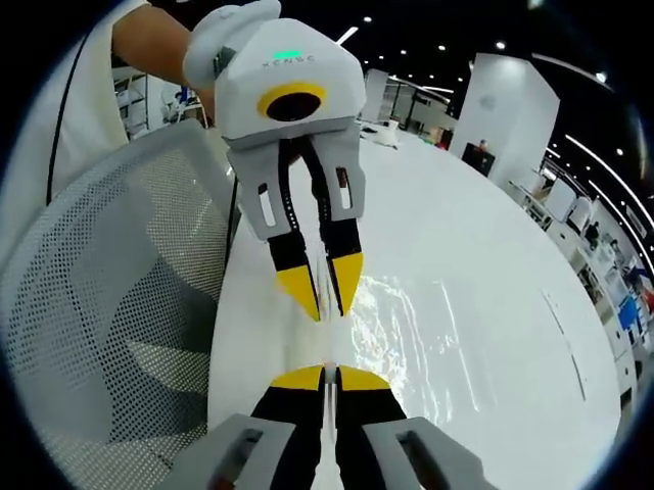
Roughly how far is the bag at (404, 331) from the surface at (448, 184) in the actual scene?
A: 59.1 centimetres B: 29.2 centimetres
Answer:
A
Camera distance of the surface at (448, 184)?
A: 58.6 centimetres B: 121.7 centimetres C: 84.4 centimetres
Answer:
A
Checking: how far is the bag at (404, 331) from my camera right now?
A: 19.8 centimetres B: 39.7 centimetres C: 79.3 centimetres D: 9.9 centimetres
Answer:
A
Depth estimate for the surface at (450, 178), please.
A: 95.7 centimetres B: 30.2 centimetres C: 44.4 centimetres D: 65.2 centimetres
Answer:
D
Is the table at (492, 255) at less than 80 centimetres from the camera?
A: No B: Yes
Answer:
B
